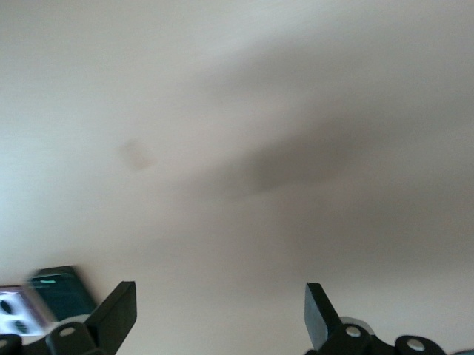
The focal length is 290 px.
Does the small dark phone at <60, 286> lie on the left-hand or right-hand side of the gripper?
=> Left.
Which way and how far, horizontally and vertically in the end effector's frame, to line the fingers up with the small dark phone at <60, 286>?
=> Left: 22.2 centimeters; down: 9.3 centimeters.
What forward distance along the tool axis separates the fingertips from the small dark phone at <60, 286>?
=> 19.6 centimeters.
